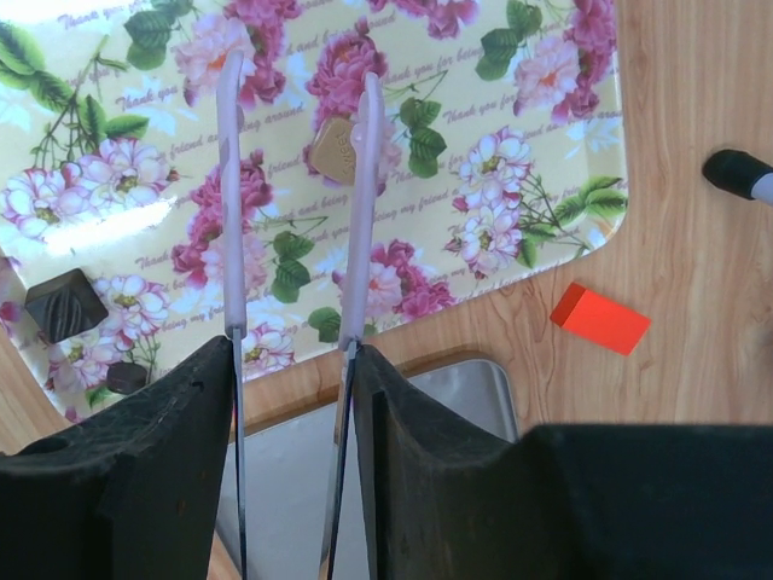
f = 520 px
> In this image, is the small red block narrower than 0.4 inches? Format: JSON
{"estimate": false}
